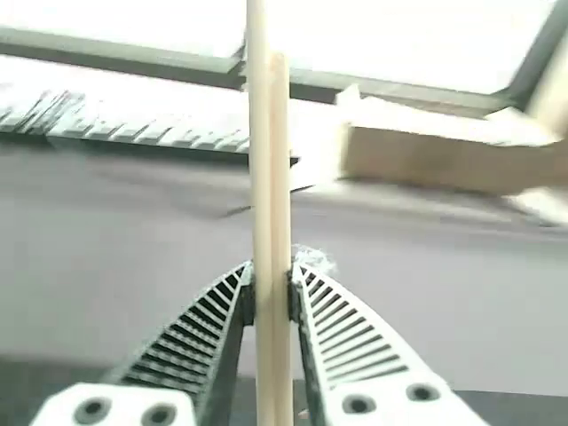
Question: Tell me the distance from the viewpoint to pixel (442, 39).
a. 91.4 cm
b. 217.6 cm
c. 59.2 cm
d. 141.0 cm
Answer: c.

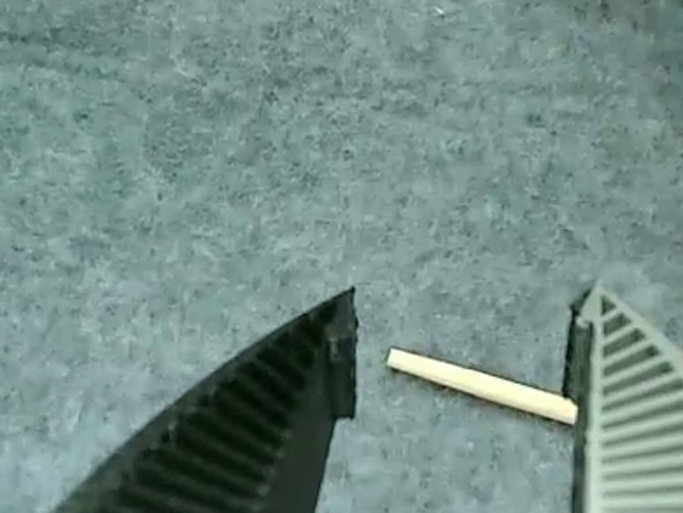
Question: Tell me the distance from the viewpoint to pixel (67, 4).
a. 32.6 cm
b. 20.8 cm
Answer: b.

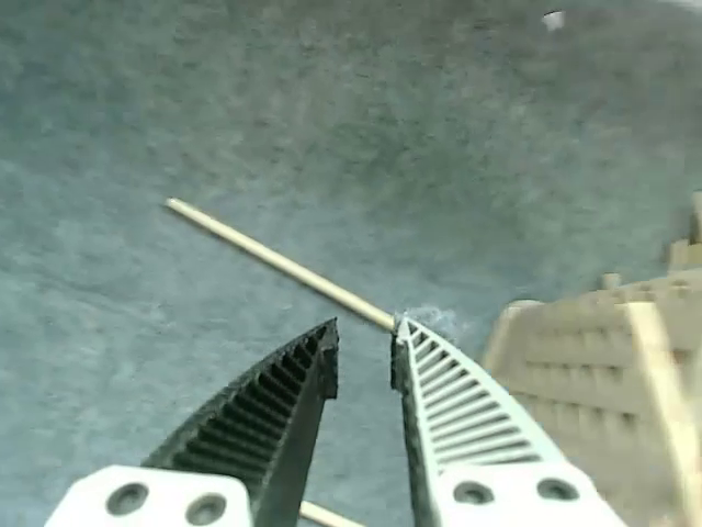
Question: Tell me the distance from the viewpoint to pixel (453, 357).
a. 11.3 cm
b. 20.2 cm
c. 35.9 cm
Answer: a.

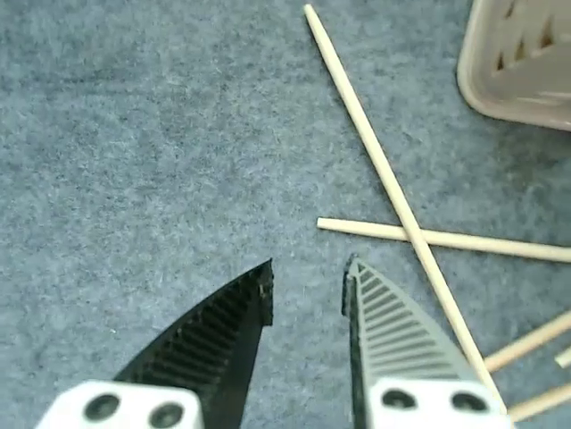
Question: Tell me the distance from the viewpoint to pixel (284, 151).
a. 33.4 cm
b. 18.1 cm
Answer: b.

